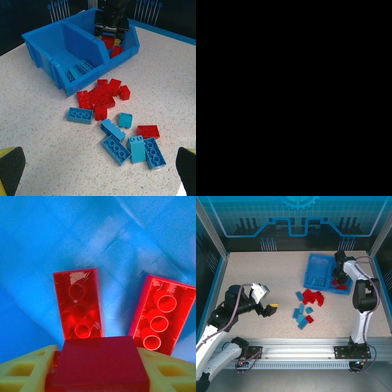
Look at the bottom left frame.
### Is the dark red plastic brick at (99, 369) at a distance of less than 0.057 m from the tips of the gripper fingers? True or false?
True.

